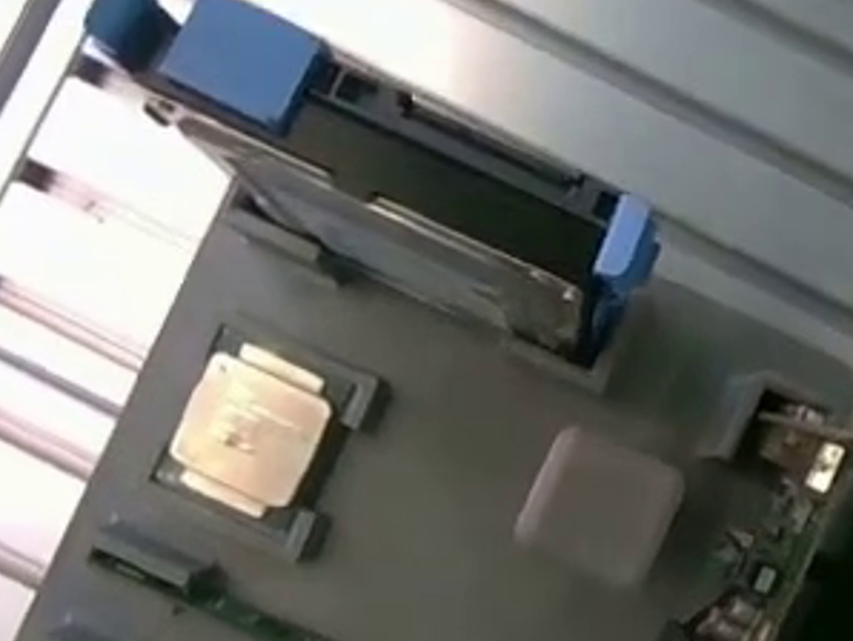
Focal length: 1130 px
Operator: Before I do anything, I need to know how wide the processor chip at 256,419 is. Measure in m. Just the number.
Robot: 0.043
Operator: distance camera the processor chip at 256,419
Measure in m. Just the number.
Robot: 0.356
